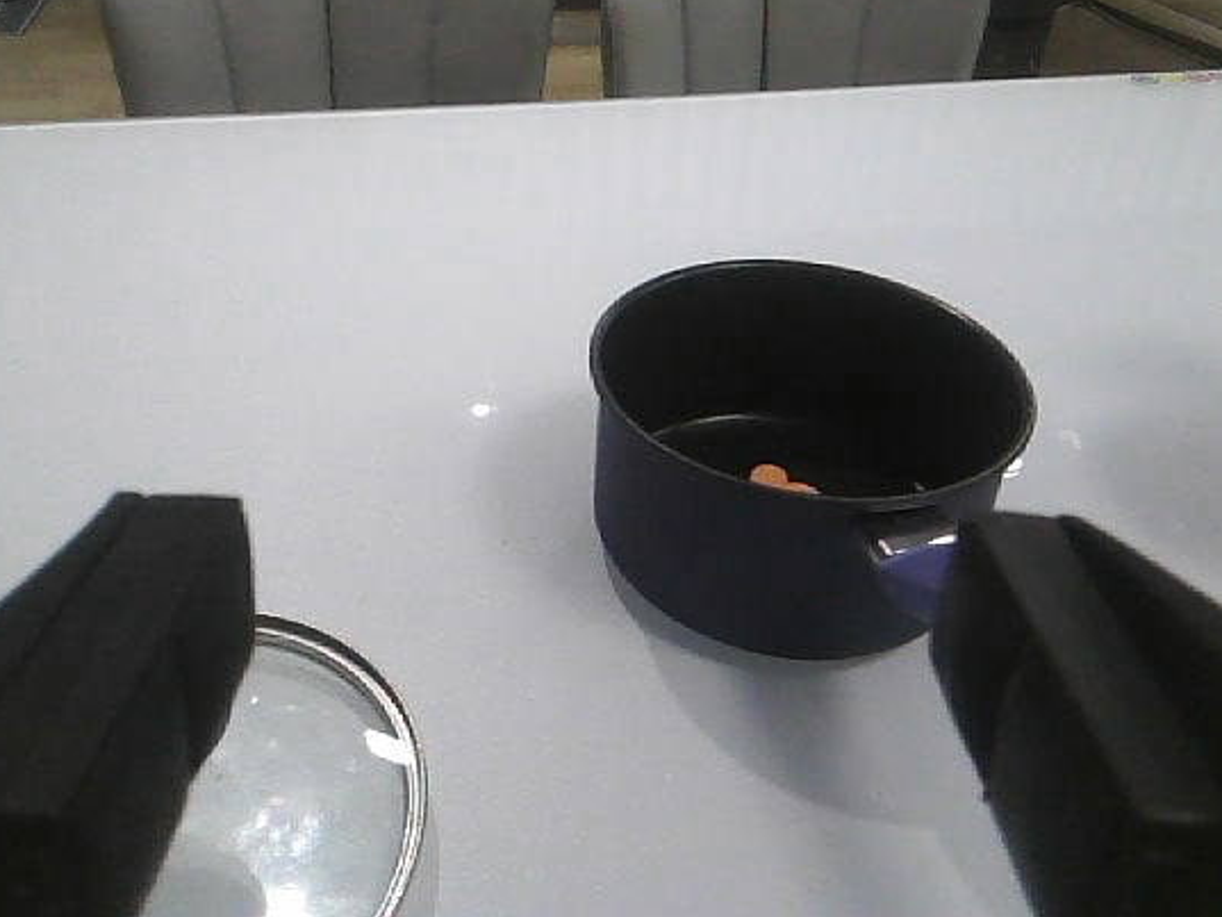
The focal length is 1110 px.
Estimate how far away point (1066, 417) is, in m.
0.558
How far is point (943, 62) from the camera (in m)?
1.354
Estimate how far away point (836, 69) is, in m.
1.399
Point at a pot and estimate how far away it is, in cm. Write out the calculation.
Position in the image: (840, 378)
Edges: (690, 626), (866, 274)
Size in pixels = √((866 - 690)² + (626 - 274)²) = 394 px
True size ≈ 16.9 cm
Depth = focal length × true size / size in pixels = 1110 × 16.9 / 394 = 47.6 cm
